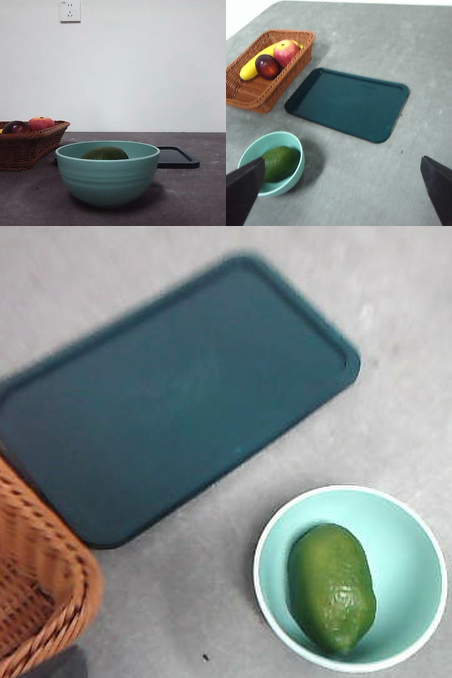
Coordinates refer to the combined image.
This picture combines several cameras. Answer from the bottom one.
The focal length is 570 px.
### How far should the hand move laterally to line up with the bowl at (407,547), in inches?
Just about 2.8 inches right.

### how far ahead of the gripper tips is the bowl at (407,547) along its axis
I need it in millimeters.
246 millimeters.

